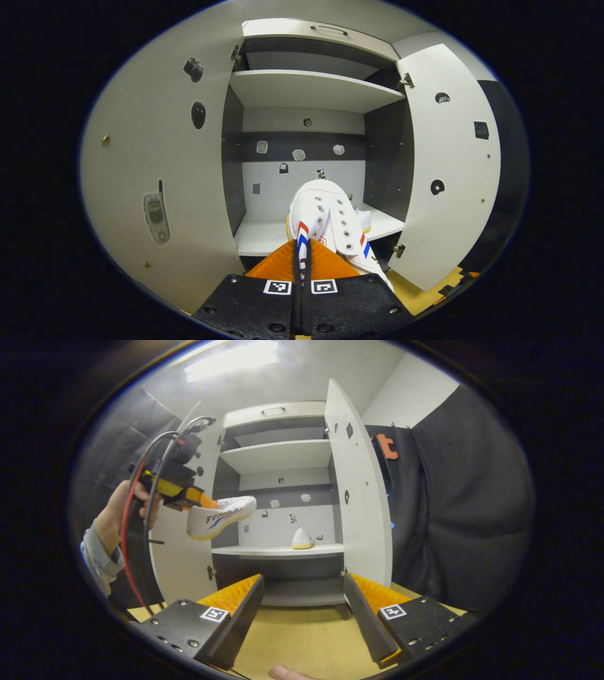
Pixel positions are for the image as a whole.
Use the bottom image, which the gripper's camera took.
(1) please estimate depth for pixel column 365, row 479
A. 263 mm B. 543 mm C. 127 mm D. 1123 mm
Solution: A.
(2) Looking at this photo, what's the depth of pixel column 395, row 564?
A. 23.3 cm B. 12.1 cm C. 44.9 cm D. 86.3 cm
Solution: D.
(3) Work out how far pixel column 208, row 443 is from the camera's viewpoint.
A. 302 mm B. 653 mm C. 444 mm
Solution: C.
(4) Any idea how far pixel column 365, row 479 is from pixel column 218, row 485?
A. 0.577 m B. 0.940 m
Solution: A.
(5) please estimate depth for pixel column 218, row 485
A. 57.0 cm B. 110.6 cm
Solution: A.
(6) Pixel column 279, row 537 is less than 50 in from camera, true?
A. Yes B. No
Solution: A.
